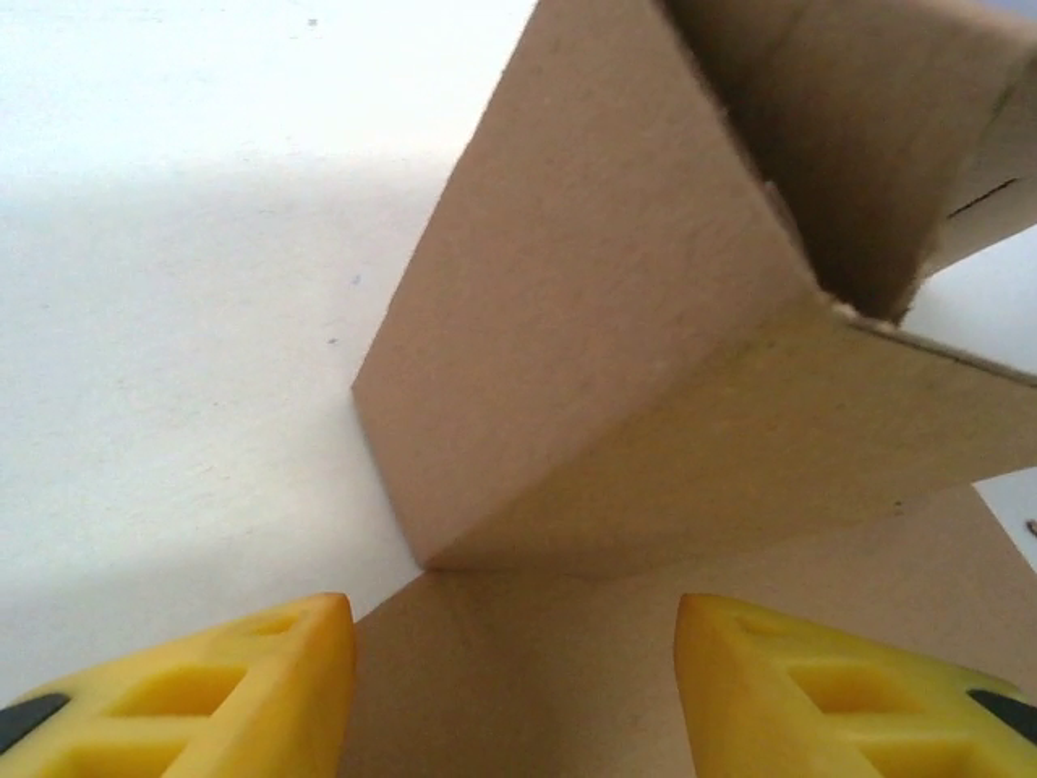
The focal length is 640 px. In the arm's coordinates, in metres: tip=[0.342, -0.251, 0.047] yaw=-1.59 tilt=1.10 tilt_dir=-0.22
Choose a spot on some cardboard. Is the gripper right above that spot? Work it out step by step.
Cardboard: at (495, 673)
Where the gripper would land: (466, 664)
Offset right in the image ~ 0.006 m
Offset up in the image ~ -0.001 m
Image right, in the arm's axes = (cos(yaw), sin(yaw)) = (cos(-1.59), sin(-1.59)) = (-0.019, -1.000)
Image up, in the arm's axes = (-sin(yaw), cos(yaw)) = (1.000, -0.019)
Move = offset right * image right + offset up * image up = 0.006 * (-0.019, -1.000) + (-0.001) * (1.000, -0.019) = (-0.001, -0.006) m
Goal = tip + move = (0.342, -0.251) + (-0.001, -0.006) = (0.341, -0.257) m
Length of the move = sqrt((-0.001)**2 + (-0.006)**2) = 0.006 m
Lined up (within 0.02 m)? 0.006 < 0.02, so yes
